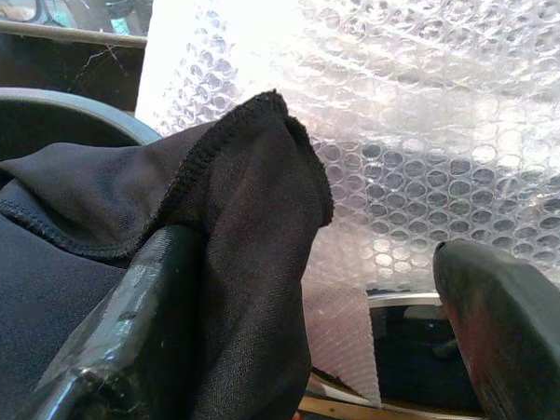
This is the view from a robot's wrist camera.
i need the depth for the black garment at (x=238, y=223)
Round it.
Somewhere near 8 centimetres.
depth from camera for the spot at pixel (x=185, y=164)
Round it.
The spot at pixel (x=185, y=164) sits about 9 centimetres away.
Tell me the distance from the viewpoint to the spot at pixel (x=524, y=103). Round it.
The spot at pixel (x=524, y=103) sits about 13 centimetres away.
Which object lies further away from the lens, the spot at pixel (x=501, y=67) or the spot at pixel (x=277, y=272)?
The spot at pixel (x=501, y=67), I'd say.
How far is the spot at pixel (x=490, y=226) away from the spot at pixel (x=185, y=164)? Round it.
Roughly 13 centimetres in a straight line.
